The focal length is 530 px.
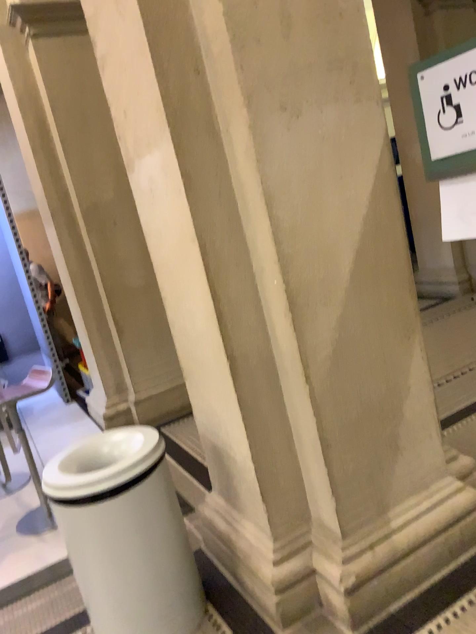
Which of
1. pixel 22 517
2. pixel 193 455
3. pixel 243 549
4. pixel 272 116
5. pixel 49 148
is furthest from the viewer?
pixel 49 148

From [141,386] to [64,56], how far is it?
2537 mm

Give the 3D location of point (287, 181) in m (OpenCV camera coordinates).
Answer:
(0.16, -0.43, 1.70)

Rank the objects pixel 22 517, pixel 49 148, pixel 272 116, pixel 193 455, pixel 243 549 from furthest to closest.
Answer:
pixel 49 148 → pixel 193 455 → pixel 22 517 → pixel 243 549 → pixel 272 116

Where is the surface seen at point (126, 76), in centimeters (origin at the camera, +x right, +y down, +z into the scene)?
(-40, -84, 186)

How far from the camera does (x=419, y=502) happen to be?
2.01 m

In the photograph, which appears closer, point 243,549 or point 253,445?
point 253,445

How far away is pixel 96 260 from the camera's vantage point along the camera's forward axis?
4.10m

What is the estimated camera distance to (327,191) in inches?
69.7

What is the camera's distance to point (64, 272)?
4.21 m

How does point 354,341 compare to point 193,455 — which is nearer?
point 354,341

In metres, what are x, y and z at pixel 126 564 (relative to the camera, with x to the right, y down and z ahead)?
(-0.39, 0.87, 1.84)

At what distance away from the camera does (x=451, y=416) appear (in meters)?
3.26

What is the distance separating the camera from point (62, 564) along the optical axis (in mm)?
2586

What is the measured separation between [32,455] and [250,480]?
9.11 ft

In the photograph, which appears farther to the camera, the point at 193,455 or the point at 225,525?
the point at 193,455

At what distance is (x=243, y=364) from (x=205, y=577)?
1.04 metres

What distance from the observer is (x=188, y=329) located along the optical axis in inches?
81.0

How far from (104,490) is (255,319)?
0.78 meters

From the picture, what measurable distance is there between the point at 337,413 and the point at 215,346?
484 mm

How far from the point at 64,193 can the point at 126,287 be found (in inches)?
33.5

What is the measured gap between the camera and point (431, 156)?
185 cm

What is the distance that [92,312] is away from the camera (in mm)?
4246
